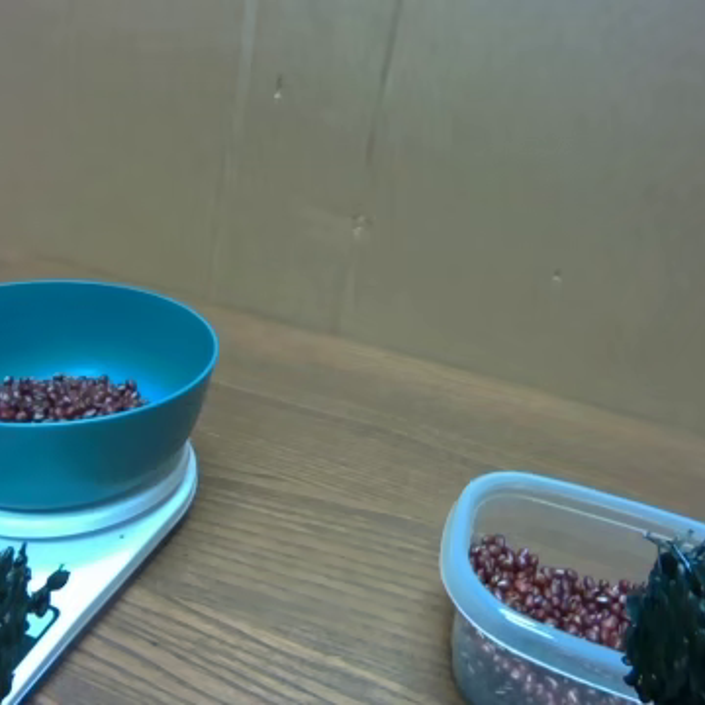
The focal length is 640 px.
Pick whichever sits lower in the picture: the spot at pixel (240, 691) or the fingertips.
the spot at pixel (240, 691)

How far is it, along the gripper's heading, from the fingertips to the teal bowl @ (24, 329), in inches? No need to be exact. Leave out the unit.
11

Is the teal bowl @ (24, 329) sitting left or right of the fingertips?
left

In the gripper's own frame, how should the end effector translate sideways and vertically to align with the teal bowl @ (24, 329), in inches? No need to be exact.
left by 8 and down by 3

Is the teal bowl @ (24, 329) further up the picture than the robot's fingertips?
yes

